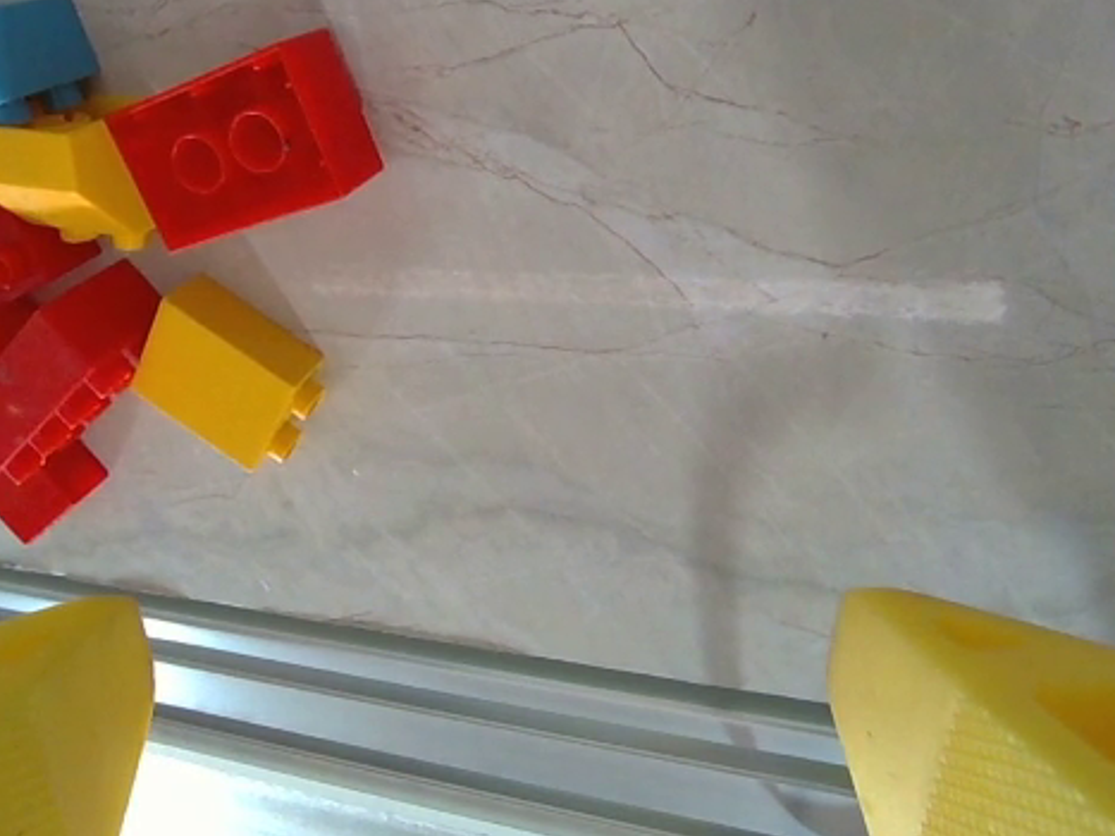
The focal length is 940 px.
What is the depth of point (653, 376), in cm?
20.2
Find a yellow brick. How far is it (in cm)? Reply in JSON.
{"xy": [220, 369], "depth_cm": 22.3}
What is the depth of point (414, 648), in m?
0.262
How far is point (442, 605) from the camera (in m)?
0.252
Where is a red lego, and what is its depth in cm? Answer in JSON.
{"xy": [256, 142], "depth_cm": 18.8}
